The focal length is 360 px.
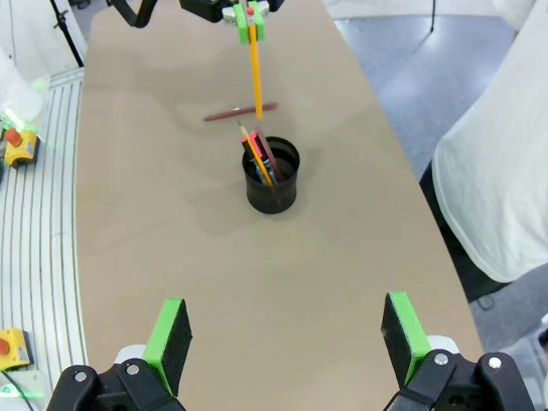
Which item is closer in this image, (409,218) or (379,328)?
(379,328)

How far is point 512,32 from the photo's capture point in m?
2.258

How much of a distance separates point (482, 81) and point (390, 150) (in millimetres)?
1904

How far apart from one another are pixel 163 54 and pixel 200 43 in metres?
0.088

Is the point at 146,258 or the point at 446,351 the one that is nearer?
the point at 446,351

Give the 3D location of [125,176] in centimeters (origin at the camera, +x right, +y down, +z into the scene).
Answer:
(-26.7, -5.1, 62.1)

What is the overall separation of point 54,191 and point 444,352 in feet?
2.885

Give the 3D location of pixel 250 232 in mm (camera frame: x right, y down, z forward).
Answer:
(-37, 42, 574)

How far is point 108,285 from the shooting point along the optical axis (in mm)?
537

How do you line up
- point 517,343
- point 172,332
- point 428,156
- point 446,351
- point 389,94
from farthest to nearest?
point 389,94 → point 428,156 → point 517,343 → point 172,332 → point 446,351

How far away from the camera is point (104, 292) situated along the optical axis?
1.747 ft

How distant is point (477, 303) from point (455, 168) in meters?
1.060

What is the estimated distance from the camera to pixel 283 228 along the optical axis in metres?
0.577

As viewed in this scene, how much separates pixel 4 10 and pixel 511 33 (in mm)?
3205

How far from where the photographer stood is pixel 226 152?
63.8cm

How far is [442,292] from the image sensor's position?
526 mm

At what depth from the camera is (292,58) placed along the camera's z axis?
0.738m

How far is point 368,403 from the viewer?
18.11 inches

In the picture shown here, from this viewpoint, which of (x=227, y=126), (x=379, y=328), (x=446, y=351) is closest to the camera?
(x=446, y=351)

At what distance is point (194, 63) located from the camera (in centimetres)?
73.6

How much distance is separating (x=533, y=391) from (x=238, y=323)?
1.438 m

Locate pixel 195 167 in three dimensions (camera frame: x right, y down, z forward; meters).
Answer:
(-0.136, -0.065, 0.626)

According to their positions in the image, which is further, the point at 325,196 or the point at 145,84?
the point at 145,84
